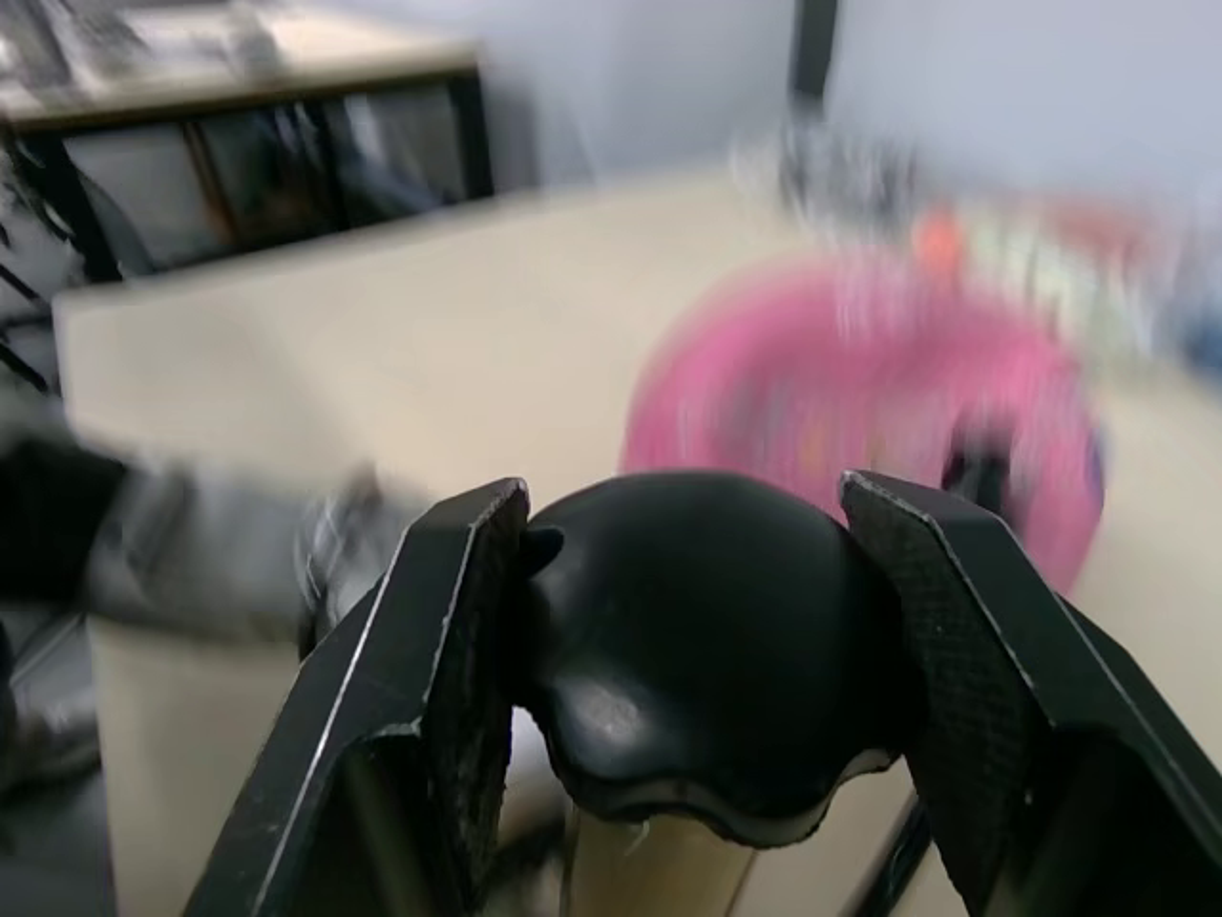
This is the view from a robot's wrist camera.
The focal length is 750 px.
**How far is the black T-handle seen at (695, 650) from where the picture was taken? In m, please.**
Maybe 0.071 m.

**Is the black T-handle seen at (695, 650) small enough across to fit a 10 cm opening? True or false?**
true

